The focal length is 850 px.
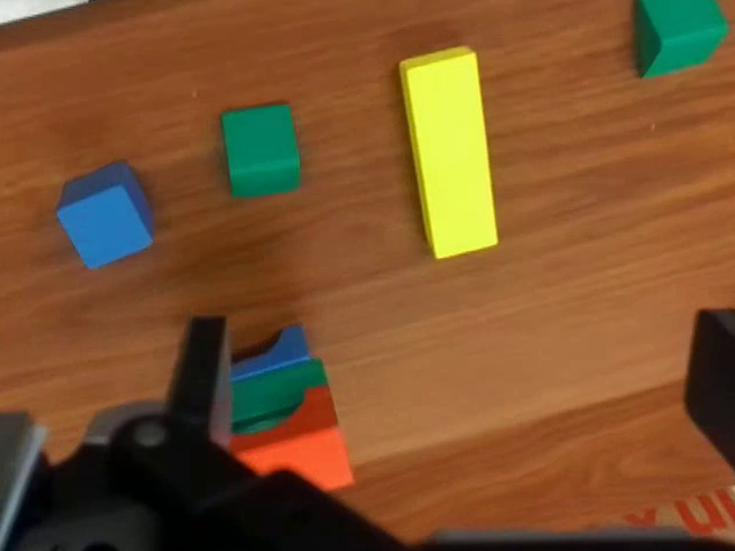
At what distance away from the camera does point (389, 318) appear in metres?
0.421

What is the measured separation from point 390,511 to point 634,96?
257 mm

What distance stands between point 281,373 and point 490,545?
0.290m

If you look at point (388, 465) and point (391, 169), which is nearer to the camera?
point (391, 169)

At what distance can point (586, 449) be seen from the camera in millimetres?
488

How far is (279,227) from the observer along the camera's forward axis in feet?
1.264

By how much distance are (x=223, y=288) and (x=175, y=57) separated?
0.362 ft

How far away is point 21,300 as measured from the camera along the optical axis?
0.378 m

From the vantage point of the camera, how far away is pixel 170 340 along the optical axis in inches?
15.85

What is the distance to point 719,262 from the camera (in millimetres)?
442

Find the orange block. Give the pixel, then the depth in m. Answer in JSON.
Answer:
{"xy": [314, 449], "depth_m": 0.337}

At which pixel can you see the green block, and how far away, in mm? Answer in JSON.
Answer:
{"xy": [285, 389], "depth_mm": 372}

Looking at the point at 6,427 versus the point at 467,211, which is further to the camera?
the point at 467,211

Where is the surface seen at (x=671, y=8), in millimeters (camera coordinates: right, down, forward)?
(127, -112, 359)

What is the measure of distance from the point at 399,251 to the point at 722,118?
162 mm

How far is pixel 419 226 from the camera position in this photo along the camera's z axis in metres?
0.399

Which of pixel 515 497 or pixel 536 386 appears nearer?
pixel 536 386

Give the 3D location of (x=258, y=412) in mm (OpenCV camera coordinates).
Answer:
(-47, 58, 361)

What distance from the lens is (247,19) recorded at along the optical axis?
338 mm
